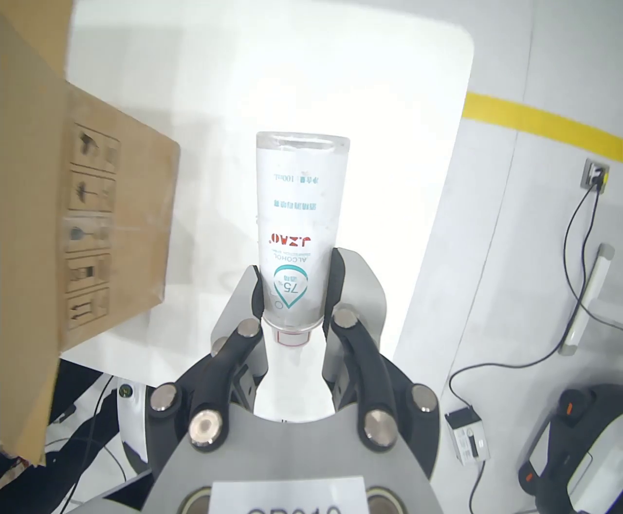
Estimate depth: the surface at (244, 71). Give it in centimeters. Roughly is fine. Its depth is about 30 centimeters.
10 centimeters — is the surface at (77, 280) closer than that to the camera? Nope.
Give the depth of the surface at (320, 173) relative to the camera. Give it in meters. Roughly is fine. 0.09 meters from the camera.
